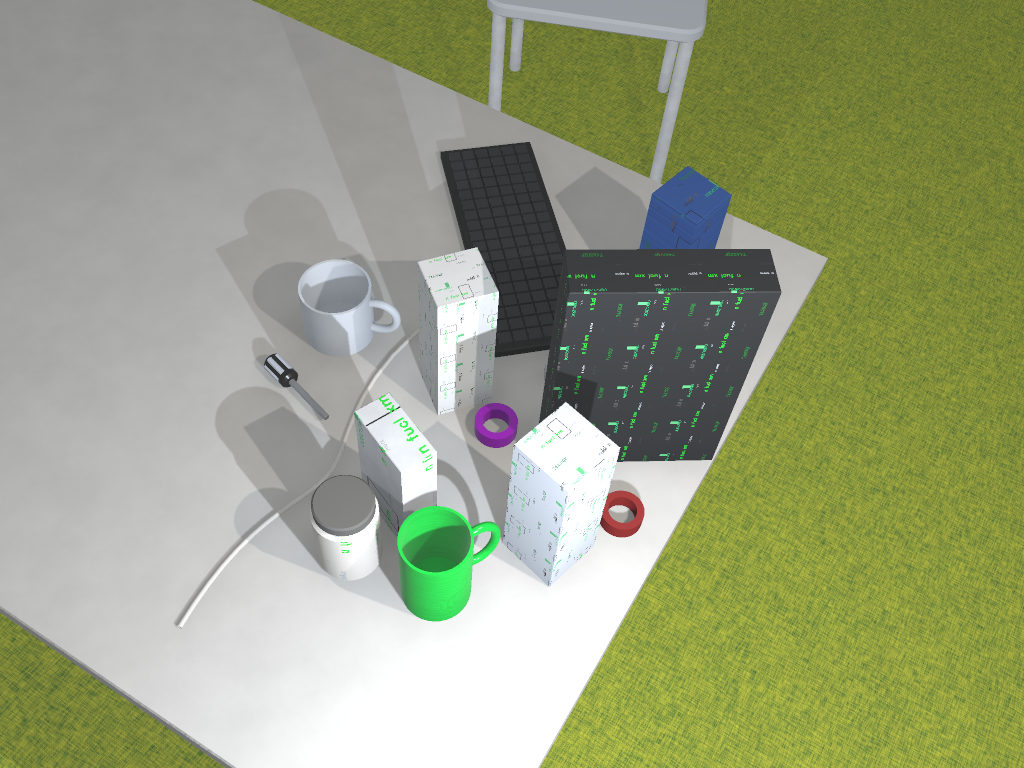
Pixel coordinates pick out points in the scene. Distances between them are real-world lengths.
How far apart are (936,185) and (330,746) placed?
2088mm

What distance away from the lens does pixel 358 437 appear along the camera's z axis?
41.94 inches

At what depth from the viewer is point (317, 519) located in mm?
1018

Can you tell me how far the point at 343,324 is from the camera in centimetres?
122.4

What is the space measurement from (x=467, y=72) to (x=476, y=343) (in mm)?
1681

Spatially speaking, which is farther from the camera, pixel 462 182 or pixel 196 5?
pixel 196 5

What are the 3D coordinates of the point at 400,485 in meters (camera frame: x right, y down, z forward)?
(-0.109, 0.099, 1.019)

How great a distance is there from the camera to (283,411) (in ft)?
4.013

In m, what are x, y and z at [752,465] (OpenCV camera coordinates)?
(0.466, 0.158, 2.027)

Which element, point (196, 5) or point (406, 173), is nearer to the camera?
point (406, 173)

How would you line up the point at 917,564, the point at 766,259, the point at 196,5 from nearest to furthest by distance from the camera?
the point at 766,259, the point at 196,5, the point at 917,564

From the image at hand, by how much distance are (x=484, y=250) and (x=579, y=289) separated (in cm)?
42.7

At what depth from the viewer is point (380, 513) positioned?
1146 millimetres

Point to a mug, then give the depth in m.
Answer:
(337,296), 1.307 m

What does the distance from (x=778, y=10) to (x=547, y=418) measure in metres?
2.271

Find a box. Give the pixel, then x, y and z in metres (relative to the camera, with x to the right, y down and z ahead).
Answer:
[395, 460], at (-0.112, 0.073, 1.002)

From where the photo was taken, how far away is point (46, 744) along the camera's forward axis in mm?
1654

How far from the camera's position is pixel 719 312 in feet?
3.246

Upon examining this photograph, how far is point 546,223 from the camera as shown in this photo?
1.397 m
